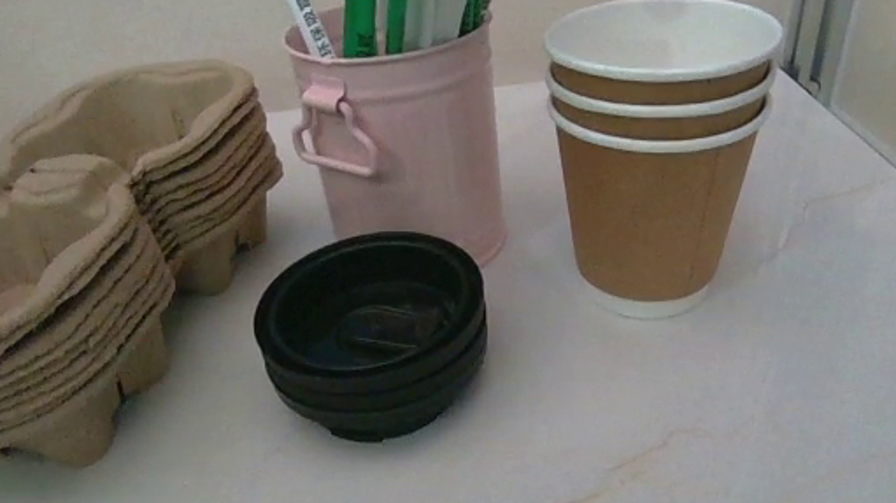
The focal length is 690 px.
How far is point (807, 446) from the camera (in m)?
0.25
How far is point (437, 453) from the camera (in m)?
0.26
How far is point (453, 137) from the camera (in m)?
0.30
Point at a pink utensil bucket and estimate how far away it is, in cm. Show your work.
Pixel: (397, 130)
Edges: (298, 153), (495, 137)
Size in the image = √((495 - 298)² + (153 - 137)²) = 198 px
Physical size ≈ 9.1 cm
Depth = focal length × physical size / size in the image = 690 × 9.1 / 198 = 31.7 cm
